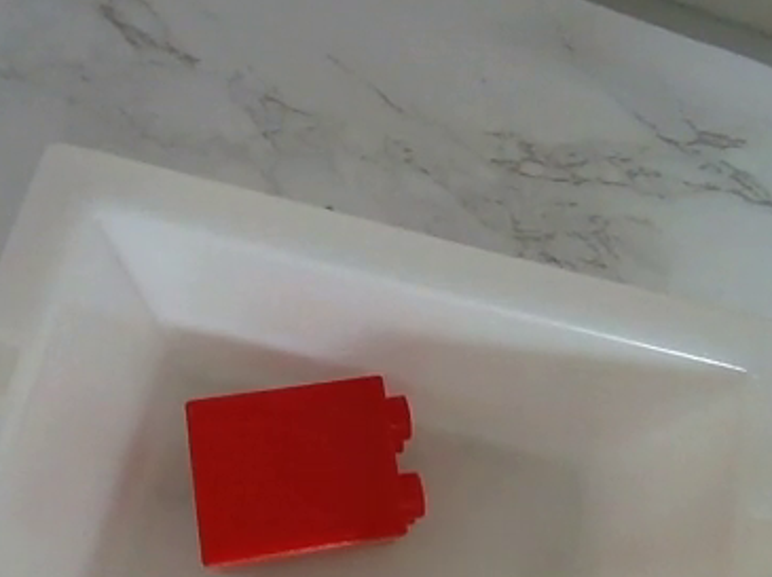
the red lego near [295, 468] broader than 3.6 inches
no
